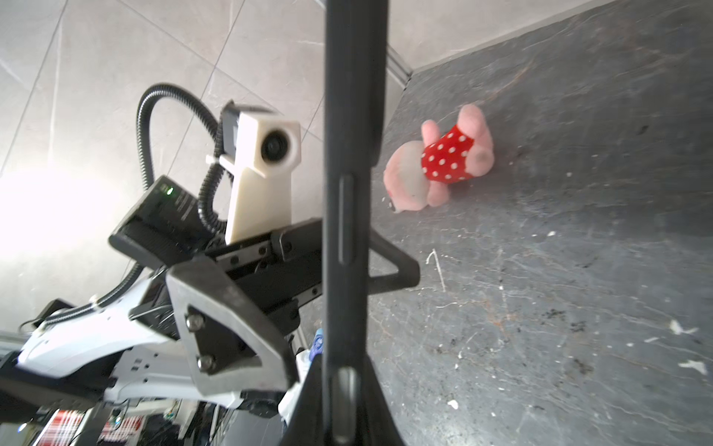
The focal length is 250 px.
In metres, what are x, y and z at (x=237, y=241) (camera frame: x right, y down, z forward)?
(-0.070, 0.011, 0.164)

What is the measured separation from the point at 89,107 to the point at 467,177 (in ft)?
2.420

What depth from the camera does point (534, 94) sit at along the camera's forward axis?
1.181ft

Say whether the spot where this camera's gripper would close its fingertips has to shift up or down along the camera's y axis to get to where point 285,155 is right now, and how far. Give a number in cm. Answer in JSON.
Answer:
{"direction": "up", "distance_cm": 9.0}

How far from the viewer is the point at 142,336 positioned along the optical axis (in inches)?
9.88

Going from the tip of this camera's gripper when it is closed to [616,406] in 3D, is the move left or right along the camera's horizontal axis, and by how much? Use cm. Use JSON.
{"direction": "right", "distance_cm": 21.7}

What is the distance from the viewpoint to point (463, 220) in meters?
0.380

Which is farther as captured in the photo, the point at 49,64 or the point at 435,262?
the point at 49,64

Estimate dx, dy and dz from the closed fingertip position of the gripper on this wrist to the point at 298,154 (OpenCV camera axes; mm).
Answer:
(-30, -92, 65)

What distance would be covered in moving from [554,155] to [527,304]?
17.4cm

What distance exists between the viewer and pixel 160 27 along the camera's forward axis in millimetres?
527

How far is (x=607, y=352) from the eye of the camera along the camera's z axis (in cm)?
21.3

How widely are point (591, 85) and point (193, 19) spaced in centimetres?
72.1

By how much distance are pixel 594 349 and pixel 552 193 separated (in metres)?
0.156

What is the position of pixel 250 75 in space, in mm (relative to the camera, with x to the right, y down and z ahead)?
(-228, -337, 610)

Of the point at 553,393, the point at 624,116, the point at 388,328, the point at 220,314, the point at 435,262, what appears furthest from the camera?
the point at 388,328

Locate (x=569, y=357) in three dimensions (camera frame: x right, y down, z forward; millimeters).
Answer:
(210, 115, 230)

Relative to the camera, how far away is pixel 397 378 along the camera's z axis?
14.58 inches

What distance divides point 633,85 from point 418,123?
13.59 inches

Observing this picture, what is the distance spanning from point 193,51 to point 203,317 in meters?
0.643

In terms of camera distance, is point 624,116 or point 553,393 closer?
point 553,393

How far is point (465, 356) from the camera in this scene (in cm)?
30.3

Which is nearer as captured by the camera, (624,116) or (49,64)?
(624,116)

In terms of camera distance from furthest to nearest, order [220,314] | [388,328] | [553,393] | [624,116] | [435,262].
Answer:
1. [388,328]
2. [435,262]
3. [624,116]
4. [553,393]
5. [220,314]

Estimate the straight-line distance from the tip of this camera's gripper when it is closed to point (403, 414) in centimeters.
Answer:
32.3

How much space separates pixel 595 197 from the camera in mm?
259

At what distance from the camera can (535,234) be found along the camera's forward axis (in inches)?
11.47
